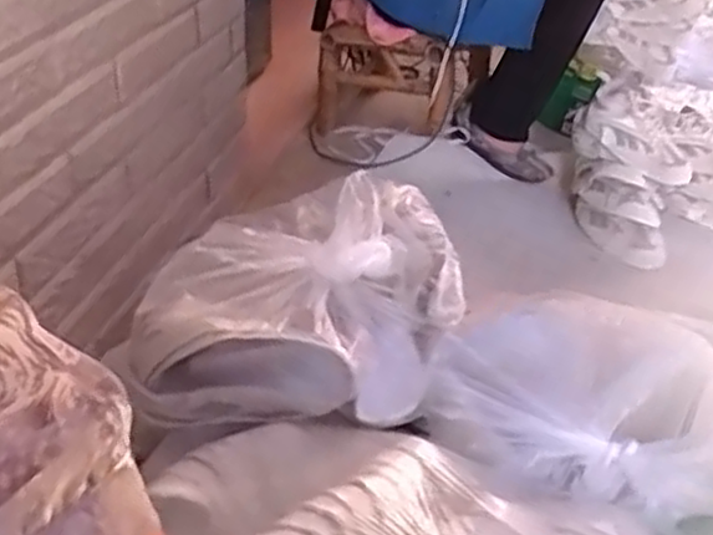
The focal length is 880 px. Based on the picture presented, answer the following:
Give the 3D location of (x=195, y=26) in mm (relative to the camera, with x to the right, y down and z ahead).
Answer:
(-227, -342, 1234)

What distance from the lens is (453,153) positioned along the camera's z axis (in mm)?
1755

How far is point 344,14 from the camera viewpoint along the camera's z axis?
1.76m

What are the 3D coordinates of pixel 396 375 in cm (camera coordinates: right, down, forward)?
(4.2, 11.3, 93.7)

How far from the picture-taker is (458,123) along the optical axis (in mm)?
1724

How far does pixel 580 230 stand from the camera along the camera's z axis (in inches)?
62.26

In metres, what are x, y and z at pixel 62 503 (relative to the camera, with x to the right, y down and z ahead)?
(-0.081, 0.065, 0.247)

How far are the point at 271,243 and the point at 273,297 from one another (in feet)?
0.20

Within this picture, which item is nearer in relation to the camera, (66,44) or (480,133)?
(66,44)

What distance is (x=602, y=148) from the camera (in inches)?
62.35

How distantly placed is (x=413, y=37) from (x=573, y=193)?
1.374ft

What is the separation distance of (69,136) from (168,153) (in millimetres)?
272

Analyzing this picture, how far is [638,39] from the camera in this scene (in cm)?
168.8

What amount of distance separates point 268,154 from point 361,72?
262 mm

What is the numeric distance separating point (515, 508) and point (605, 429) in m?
0.13

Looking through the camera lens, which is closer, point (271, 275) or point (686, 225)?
point (271, 275)

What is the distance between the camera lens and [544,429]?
0.91 metres

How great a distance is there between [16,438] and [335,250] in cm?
68.5

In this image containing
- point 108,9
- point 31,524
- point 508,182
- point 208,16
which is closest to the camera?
point 31,524

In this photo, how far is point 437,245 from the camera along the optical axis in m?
1.01

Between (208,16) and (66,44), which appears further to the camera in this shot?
(208,16)

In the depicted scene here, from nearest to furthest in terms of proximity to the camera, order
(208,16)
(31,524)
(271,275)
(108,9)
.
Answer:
(31,524) → (271,275) → (108,9) → (208,16)

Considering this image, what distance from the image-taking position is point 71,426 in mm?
255
